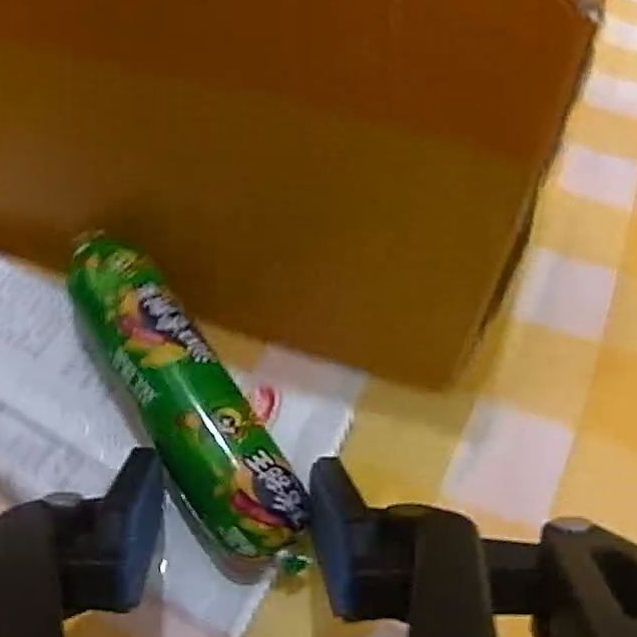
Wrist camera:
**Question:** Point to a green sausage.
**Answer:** 195,399

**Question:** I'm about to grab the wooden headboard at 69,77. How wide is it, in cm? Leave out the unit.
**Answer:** not visible

